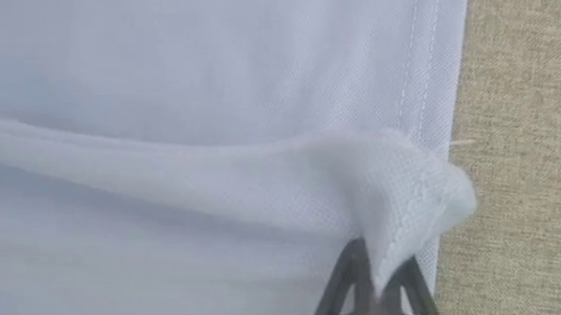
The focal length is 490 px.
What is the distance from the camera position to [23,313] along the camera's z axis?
0.529 feet

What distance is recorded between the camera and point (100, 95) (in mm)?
170

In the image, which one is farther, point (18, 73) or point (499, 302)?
point (18, 73)

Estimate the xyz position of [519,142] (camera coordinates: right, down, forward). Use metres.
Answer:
(0.072, -0.005, 0.138)

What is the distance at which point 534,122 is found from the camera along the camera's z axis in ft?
0.45

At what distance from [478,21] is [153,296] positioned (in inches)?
5.16

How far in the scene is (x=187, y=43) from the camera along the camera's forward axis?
16.5 centimetres

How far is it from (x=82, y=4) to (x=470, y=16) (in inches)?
5.00

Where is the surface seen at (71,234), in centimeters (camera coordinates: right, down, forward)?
(-6.3, 2.4, 15.8)

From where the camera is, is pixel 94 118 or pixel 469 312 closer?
pixel 469 312

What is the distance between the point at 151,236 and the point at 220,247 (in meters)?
0.02

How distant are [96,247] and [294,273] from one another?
0.207 ft

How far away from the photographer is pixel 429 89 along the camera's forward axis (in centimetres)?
14.3

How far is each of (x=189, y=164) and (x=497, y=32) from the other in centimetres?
10.1

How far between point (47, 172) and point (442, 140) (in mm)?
119

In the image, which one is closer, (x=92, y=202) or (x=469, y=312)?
(x=469, y=312)

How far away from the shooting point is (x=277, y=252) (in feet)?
0.45

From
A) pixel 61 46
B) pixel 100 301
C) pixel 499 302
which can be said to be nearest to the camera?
pixel 499 302

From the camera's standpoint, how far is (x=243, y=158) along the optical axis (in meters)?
0.14

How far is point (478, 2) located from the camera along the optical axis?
149 millimetres

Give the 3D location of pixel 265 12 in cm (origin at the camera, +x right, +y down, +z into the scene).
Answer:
(-0.4, -4.6, 16.1)

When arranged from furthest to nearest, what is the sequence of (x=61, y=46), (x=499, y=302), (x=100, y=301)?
(x=61, y=46) > (x=100, y=301) > (x=499, y=302)

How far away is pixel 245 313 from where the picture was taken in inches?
5.58
